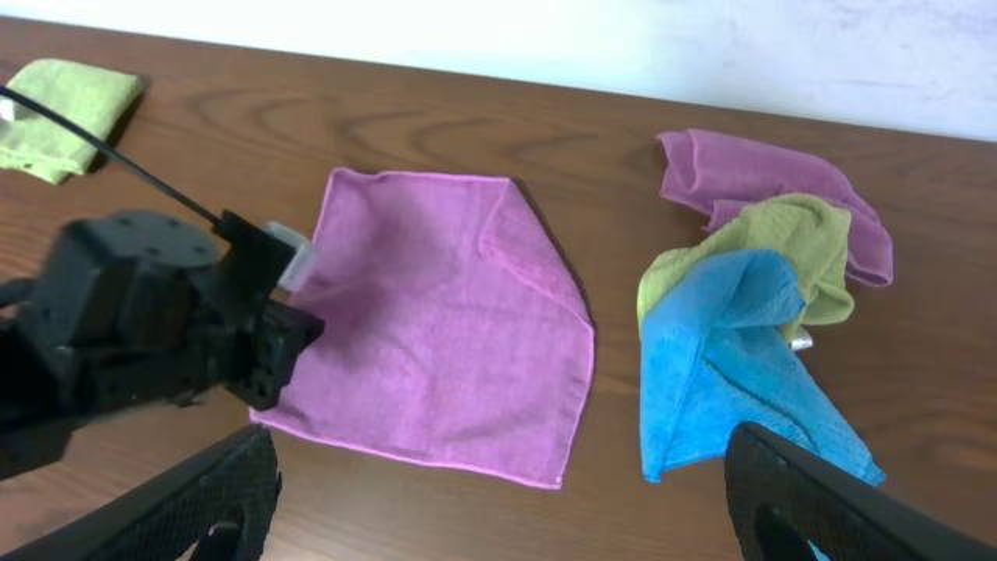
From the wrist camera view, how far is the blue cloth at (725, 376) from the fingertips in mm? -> 381 millimeters
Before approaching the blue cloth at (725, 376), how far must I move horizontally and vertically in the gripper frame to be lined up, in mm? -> 191 millimeters right, then 178 millimeters down
